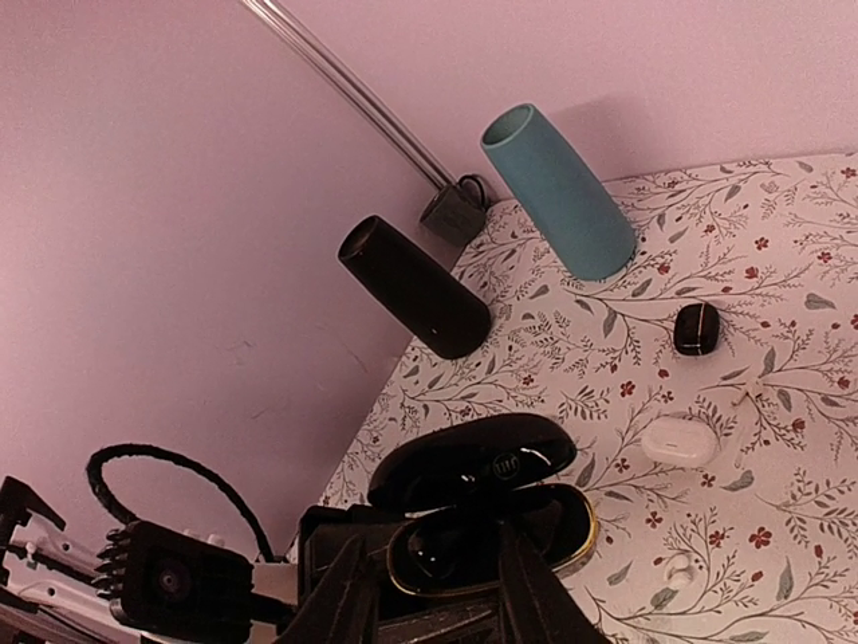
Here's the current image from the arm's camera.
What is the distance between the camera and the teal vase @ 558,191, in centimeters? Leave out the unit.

44.5

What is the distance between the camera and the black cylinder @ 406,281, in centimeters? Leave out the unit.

54.6

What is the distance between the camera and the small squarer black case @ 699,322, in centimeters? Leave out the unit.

37.2

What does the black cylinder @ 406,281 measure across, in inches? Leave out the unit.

3.3

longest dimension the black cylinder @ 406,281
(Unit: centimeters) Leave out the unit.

22.2

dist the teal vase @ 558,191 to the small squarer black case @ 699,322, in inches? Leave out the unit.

7.6

